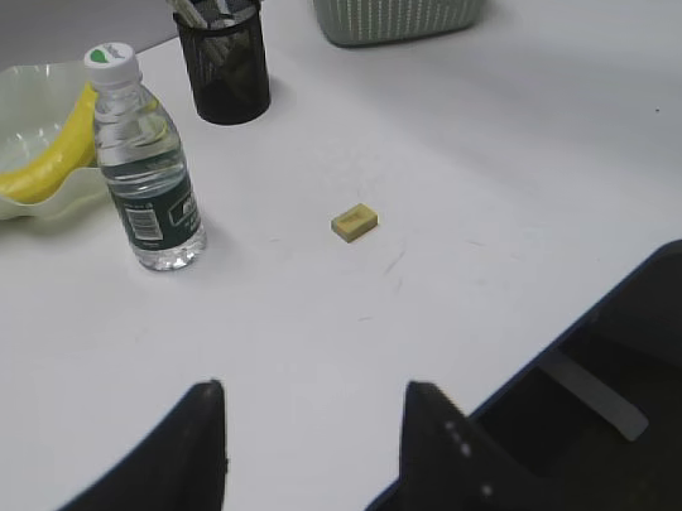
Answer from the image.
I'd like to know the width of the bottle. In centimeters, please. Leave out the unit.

5.8

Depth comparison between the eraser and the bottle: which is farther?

eraser

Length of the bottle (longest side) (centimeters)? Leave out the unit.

17.0

